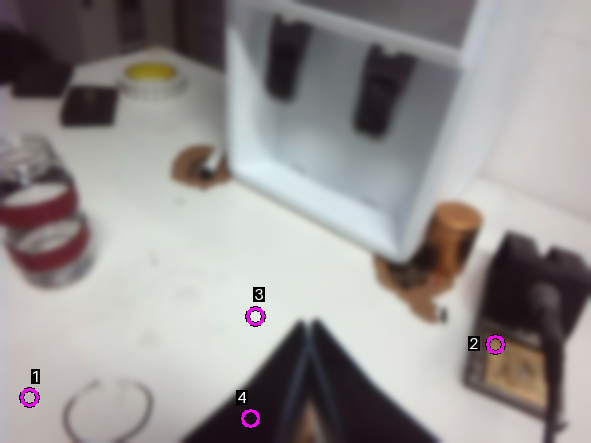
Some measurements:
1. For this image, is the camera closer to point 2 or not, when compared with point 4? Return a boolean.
false
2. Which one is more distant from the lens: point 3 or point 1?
point 3
